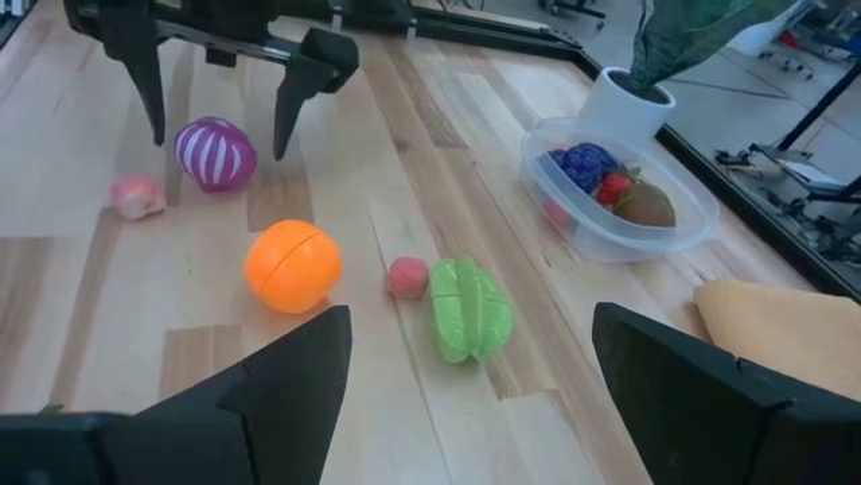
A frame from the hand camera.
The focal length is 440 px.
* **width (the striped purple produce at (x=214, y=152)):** 4.6 cm
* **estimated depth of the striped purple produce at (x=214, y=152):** 28.7 cm
